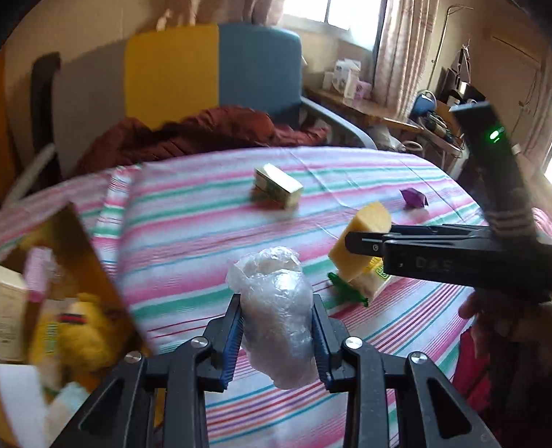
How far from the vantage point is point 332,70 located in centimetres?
116.1

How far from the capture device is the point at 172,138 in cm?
46.4

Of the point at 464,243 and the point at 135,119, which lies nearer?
the point at 464,243

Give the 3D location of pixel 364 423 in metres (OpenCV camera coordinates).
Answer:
(0.022, 0.048, 0.034)

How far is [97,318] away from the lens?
12.3 cm

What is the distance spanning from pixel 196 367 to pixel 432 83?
2368 mm

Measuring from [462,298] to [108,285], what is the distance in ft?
1.517

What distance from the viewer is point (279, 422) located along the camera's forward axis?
0.397 ft

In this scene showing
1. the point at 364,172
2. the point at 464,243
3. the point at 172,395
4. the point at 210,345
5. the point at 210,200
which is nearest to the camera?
the point at 172,395

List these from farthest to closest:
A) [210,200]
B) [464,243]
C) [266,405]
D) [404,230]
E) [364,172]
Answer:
[364,172] → [210,200] → [404,230] → [266,405] → [464,243]

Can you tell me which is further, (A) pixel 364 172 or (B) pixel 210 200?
(A) pixel 364 172

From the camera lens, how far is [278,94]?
2.848 ft

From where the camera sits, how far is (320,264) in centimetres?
25.3

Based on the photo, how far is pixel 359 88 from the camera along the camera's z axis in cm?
110.7

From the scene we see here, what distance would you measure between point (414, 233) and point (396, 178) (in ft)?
1.073

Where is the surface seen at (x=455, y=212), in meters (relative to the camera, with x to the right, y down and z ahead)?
(0.434, -0.039, 0.415)

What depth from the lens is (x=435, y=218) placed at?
0.373 metres

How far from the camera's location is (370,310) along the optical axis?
21.2 centimetres

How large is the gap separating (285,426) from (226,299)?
0.423 feet

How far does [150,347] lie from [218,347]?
138mm

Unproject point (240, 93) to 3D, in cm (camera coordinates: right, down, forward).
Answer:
(-14.4, -54.2, 80.7)

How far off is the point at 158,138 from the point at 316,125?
1.062 m

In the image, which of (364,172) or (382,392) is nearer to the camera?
(382,392)
